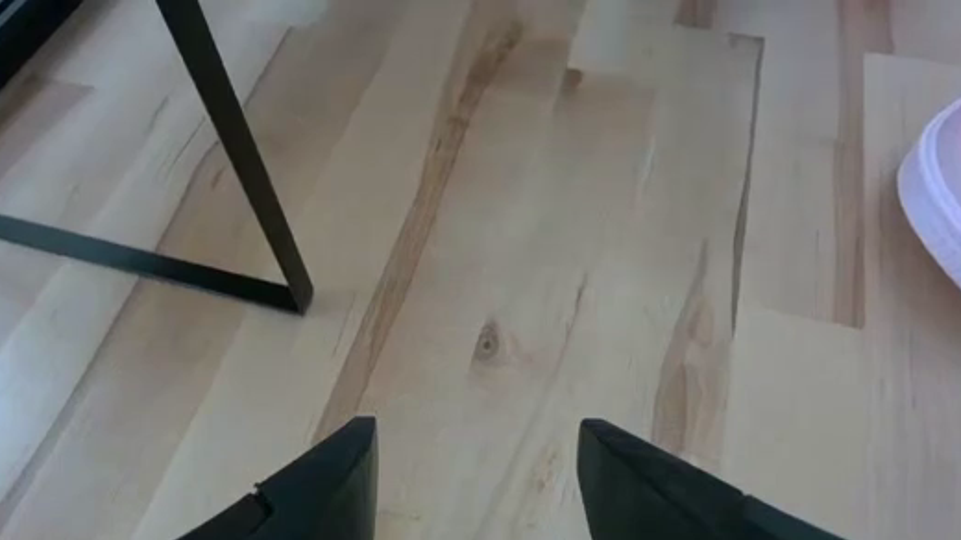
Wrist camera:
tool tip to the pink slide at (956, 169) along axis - 12.5 cm.
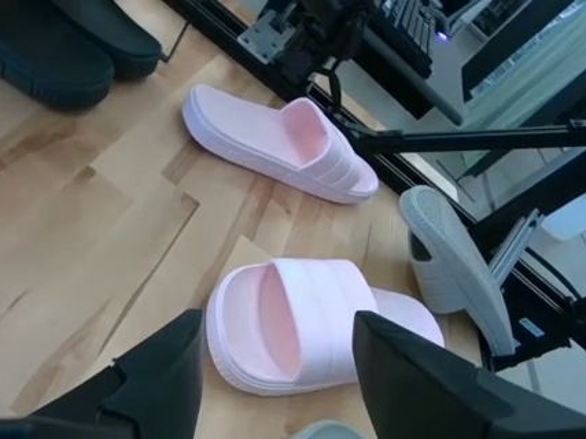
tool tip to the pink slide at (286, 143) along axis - 39.2 cm.
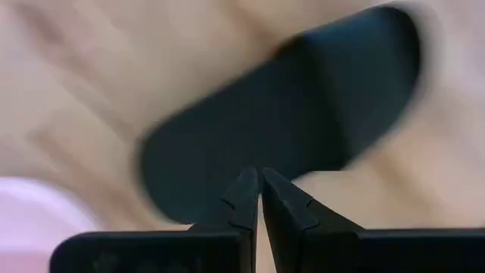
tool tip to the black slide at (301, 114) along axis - 6.9 cm.
